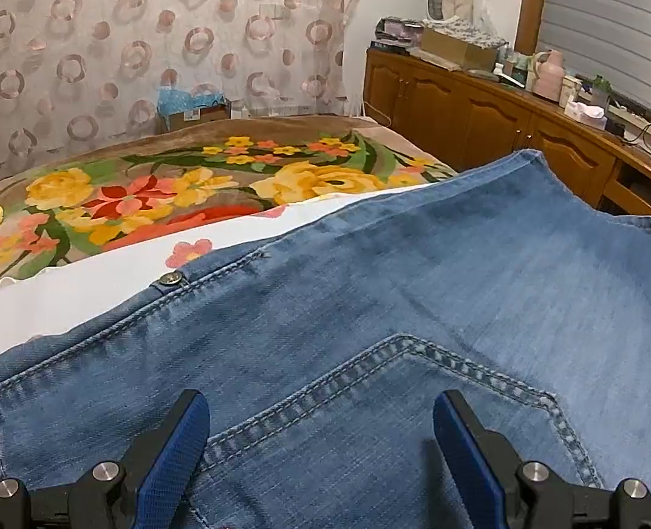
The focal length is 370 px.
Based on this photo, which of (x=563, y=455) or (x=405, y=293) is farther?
(x=405, y=293)

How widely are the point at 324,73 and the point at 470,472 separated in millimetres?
2022

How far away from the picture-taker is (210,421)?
10.7 cm

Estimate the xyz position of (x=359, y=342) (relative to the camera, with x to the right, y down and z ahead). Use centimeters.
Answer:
(1.3, 3.0, 14.1)

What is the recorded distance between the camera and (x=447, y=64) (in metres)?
1.45

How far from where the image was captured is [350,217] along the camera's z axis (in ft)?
0.63

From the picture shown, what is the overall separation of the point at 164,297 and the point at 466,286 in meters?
0.14

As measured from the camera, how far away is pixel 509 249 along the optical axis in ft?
0.70

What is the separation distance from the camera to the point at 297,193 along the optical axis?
84.8cm

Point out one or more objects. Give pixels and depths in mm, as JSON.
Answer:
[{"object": "stitched back pocket", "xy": [391, 441], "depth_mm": 112}, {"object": "white flower-printed bed cover", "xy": [27, 308], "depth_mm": 173}]

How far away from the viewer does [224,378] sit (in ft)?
0.39

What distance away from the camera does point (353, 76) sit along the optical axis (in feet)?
6.32

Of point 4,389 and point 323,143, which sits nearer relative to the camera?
point 4,389

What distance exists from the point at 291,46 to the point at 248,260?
1.86m

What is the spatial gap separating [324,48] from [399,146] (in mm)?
937

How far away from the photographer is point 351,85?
1.95 m

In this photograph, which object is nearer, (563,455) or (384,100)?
(563,455)

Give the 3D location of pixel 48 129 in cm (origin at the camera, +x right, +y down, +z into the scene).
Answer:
(-126.8, -67.1, 132.2)
